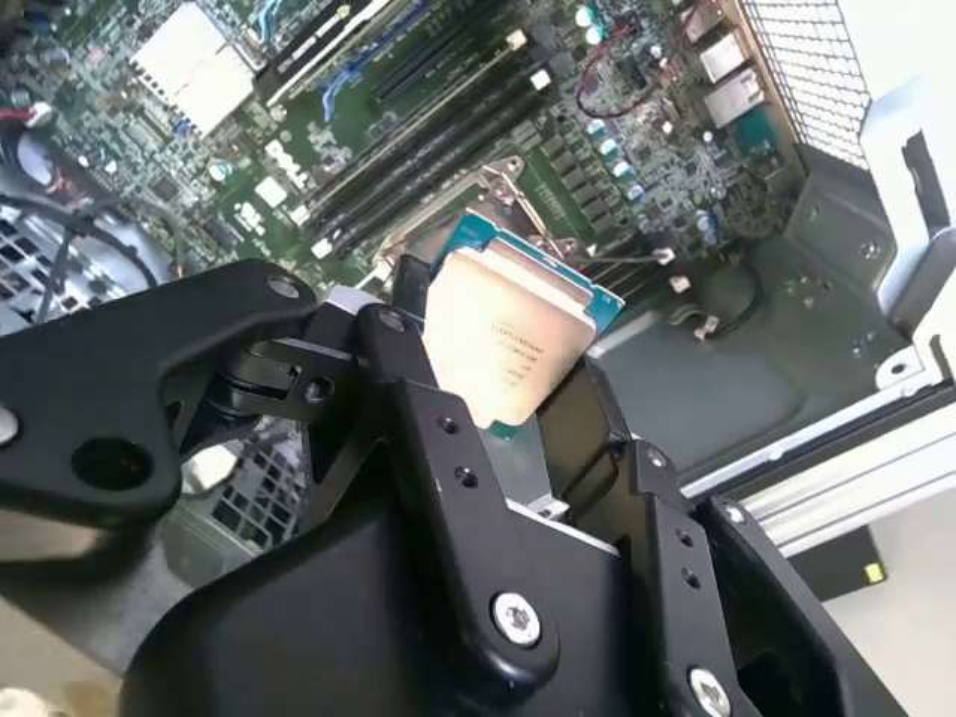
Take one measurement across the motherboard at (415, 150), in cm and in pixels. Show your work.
Physical span ≈ 37.5 cm
Opposite edges: (59, 150), (777, 150)
Span in the image = 777 − 59 = 718 px
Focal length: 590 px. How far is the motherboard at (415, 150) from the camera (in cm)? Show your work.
Depth = focal length × physical span ÷ span in the image = 590 × 37.5 ÷ 718 = 30.8 cm
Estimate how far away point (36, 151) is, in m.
0.310
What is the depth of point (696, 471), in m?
0.246
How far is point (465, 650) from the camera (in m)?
0.059
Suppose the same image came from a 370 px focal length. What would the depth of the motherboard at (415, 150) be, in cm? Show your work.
Depth = focal length × physical span ÷ span in the image = 370 × 37.5 ÷ 718 = 19.3 cm
